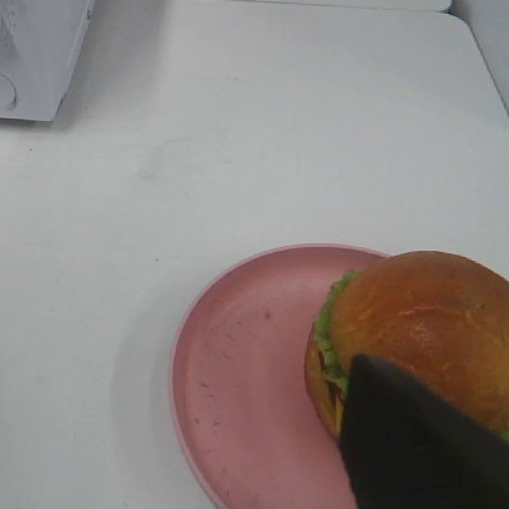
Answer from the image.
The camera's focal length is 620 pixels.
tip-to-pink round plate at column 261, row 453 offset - 5.8 cm right, 16.9 cm down and 18.8 cm forward
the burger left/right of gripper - right
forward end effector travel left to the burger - 16.9 cm
